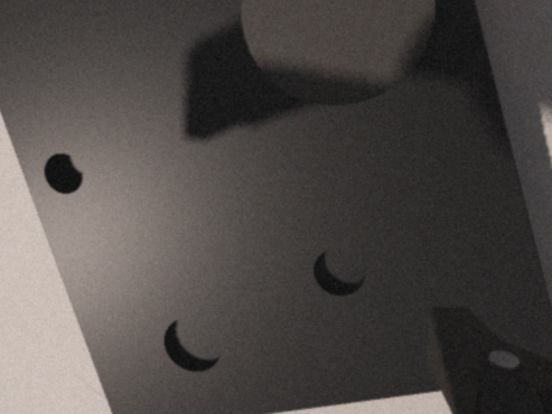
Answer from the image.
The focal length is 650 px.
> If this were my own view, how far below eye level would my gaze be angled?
About 69 degrees.
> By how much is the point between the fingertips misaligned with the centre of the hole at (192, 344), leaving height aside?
About 4 cm.
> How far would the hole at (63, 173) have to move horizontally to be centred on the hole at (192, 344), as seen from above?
About 6 cm.
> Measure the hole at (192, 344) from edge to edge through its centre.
About 2 cm.
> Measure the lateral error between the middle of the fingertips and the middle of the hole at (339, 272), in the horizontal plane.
About 3 cm.
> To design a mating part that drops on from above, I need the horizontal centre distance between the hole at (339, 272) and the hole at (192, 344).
About 5 cm.
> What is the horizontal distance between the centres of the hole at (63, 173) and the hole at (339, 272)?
About 8 cm.
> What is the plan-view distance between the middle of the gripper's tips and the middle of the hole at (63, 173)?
About 5 cm.
